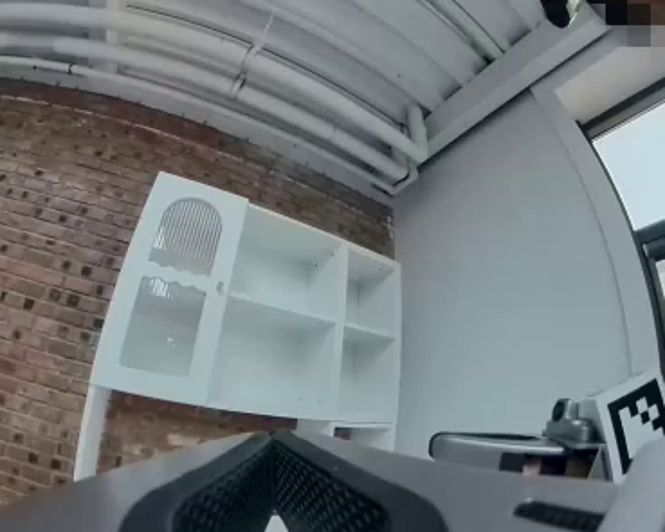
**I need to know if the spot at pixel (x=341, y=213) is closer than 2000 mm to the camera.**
yes

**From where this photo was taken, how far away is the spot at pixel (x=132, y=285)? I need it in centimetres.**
about 56.1 cm

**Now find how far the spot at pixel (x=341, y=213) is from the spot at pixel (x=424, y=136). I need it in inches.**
about 24.7 in

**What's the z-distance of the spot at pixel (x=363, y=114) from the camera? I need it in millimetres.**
about 1192 mm

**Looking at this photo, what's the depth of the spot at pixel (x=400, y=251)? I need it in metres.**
about 1.674 m

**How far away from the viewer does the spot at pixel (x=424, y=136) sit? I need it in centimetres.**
about 145.7 cm

